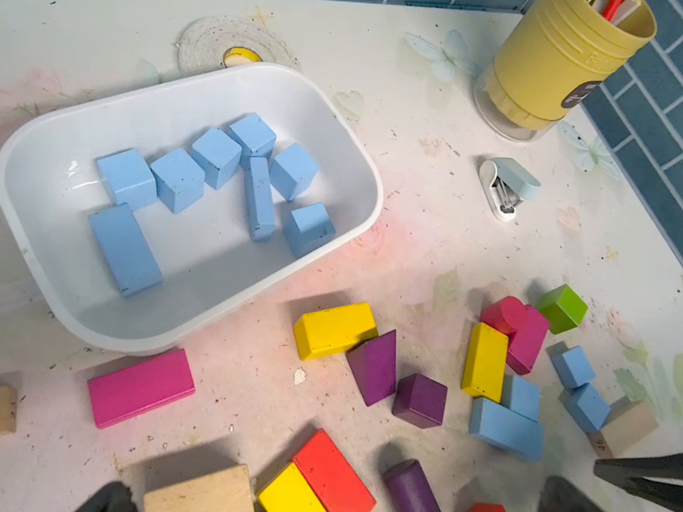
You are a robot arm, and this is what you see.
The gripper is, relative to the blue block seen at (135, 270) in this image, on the right.
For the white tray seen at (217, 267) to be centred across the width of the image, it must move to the right.
